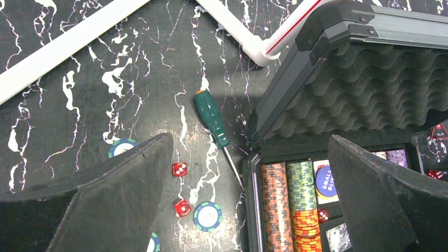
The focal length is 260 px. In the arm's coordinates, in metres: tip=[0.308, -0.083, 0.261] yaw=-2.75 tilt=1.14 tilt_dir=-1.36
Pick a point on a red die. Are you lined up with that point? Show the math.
Red die: pixel (179, 167)
Where the gripper would land, going straight down: (188, 158)
Error right in the picture ≈ -0.011 m
Error up in the picture ≈ -0.012 m
Picture right, in the arm's axes = (cos(yaw), sin(yaw)) = (cos(-2.75), sin(-2.75)) = (-0.924, -0.382)
Picture up, in the arm's axes = (-sin(yaw), cos(yaw)) = (0.382, -0.924)
Move = error right × picture right + error up × picture up = -0.011 × (-0.924, -0.382) + (-0.012) × (0.382, -0.924) = (0.006, 0.015) m
Goal = tip + move = (0.308, -0.083) + (0.006, 0.015) = (0.314, -0.068) m
Length of the move = √(0.006² + 0.015²) = 0.016 m
Lined up (within 0.02 m)? 0.016 < 0.02, so yes
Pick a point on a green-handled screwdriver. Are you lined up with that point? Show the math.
Green-handled screwdriver: pixel (207, 106)
Where the gripper would land, going straight down: (188, 158)
Error right in the picture ≈ 0.019 m
Error up in the picture ≈ 0.073 m
Picture right, in the arm's axes = (cos(yaw), sin(yaw)) = (cos(-2.75), sin(-2.75)) = (-0.924, -0.382)
Picture up, in the arm's axes = (-sin(yaw), cos(yaw)) = (0.382, -0.924)
Move = error right × picture right + error up × picture up = 0.019 × (-0.924, -0.382) + 0.073 × (0.382, -0.924) = (0.010, -0.075) m
Goal = tip + move = (0.308, -0.083) + (0.010, -0.075) = (0.318, -0.158) m
Length of the move = √(0.010² + (-0.075)²) = 0.076 m
Lined up (within 0.02 m)? 0.076 ≥ 0.02, so no
